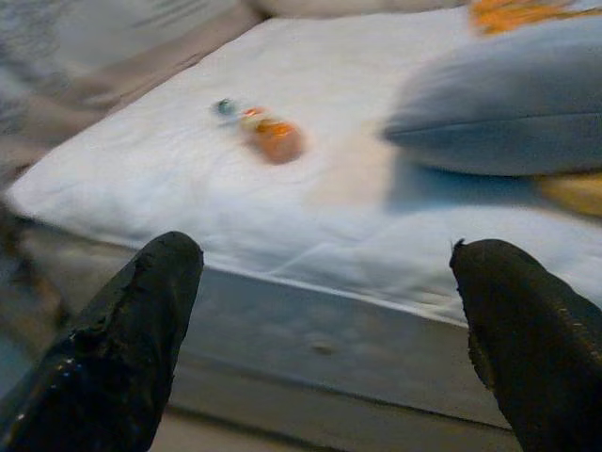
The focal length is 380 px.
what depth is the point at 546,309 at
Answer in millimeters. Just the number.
68

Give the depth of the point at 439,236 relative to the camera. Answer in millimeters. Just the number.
417

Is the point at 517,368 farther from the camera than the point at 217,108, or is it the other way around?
point at 217,108

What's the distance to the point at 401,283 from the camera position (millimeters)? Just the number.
423

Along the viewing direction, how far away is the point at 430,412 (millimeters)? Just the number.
546

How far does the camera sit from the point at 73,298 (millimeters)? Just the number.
641

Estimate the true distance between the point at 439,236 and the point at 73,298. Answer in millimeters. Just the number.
585

